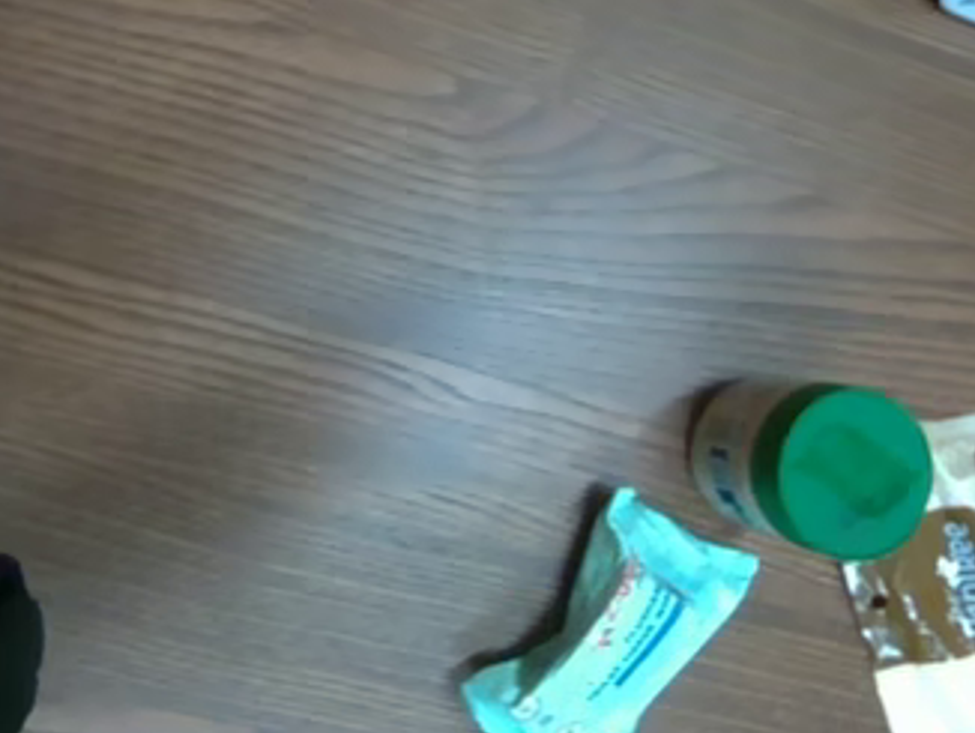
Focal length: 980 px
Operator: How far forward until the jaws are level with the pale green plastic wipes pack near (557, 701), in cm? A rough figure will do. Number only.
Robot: 20
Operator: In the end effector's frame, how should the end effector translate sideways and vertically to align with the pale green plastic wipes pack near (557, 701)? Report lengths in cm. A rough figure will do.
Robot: right: 2, down: 25
